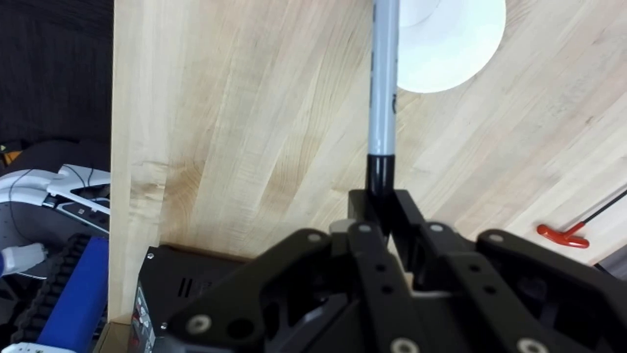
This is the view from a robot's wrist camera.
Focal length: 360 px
range the surface at x=578, y=116 to the surface at x=547, y=73 = 8.4 cm
distance from the surface at x=293, y=50 to the surface at x=205, y=336 = 32.6 cm
true distance the surface at x=207, y=59 to the surface at x=212, y=97 = 4.4 cm
